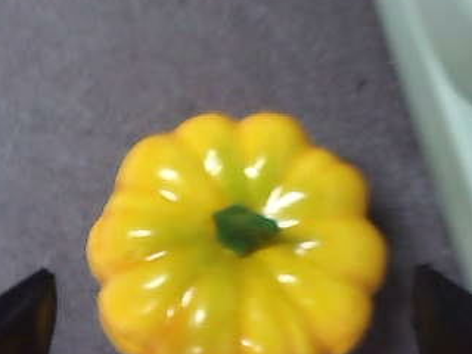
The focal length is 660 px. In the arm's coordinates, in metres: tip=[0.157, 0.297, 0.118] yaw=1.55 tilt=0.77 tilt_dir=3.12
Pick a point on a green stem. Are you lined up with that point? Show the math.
Green stem: at (245, 229)
Spot straight below the gripper: (236, 312)
Error right in the picture ~ 0.003 m
Error up in the picture ~ 0.019 m
Picture right, in the arm's axes = (cos(yaw), sin(yaw)) = (cos(1.55), sin(1.55)) = (0.021, 1.000)
Picture up, in the arm's axes = (-sin(yaw), cos(yaw)) = (-1.000, 0.021)
Move = error right * picture right + error up * picture up = 0.003 * (0.021, 1.000) + 0.019 * (-1.000, 0.021) = (-0.019, 0.003) m
Goal = tip + move = (0.157, 0.297) + (-0.019, 0.003) = (0.138, 0.300) m
Distance to move = sqrt((-0.019)**2 + 0.003**2) = 0.019 m
Lined up (within 0.02 m)? 0.019 < 0.02, so yes
